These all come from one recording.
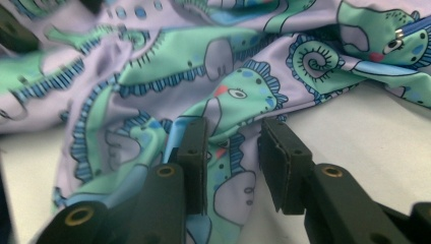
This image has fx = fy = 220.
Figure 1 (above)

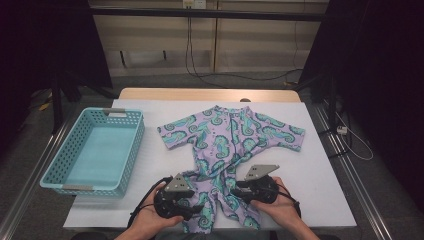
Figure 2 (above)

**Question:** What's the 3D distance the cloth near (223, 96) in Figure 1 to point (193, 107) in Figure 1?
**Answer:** ~0.5 inches

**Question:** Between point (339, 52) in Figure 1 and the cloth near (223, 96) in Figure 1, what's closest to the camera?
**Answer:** the cloth near (223, 96) in Figure 1

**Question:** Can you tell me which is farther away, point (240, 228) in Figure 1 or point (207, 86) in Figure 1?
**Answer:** point (207, 86) in Figure 1

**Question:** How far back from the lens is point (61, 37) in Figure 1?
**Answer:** ~5.1 inches

